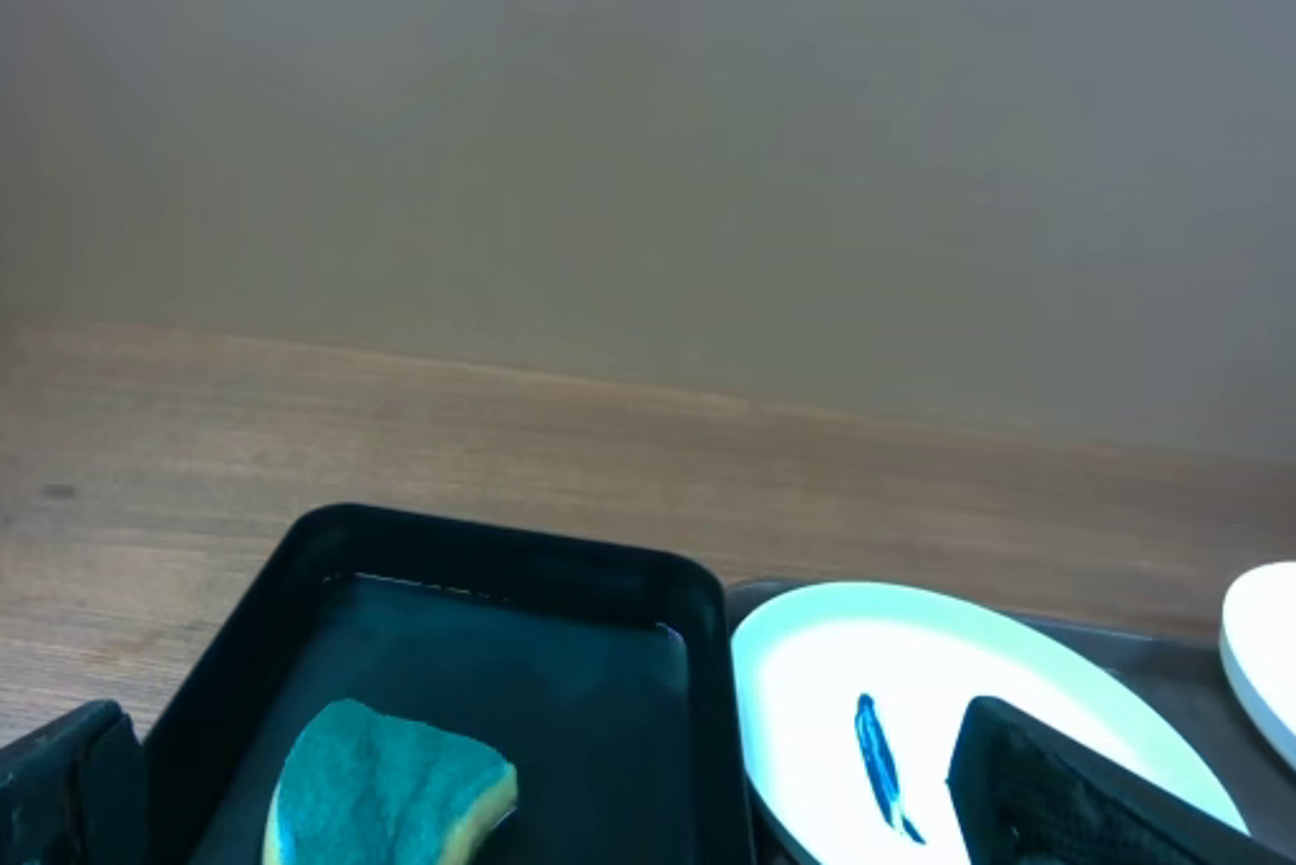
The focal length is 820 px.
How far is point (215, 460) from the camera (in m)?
0.47
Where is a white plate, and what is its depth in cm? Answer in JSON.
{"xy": [840, 641], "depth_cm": 36.9}
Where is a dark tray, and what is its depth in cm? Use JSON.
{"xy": [1166, 669], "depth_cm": 38.0}
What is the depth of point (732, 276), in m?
0.57
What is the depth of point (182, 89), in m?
0.53
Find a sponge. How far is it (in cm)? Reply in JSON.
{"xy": [399, 793], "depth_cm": 25.0}
